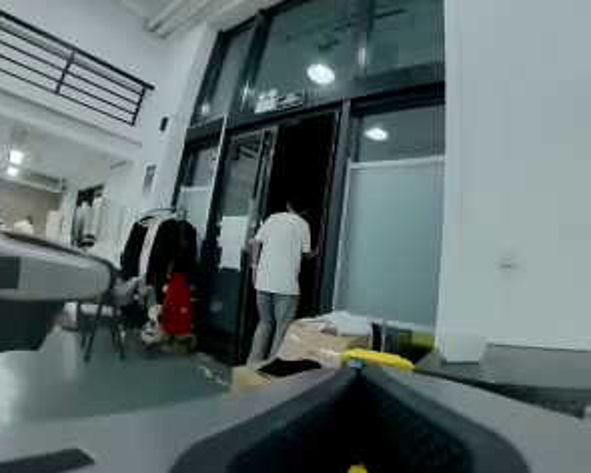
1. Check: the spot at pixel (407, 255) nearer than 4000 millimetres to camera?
yes
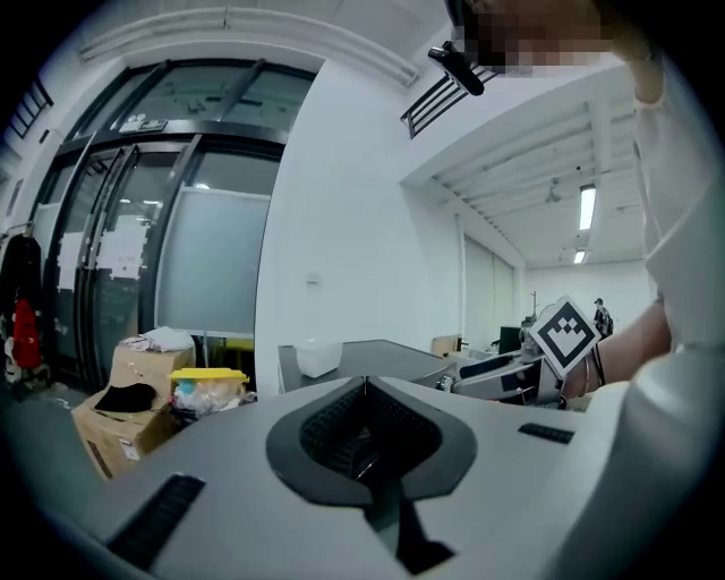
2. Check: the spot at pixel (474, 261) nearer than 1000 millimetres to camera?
no
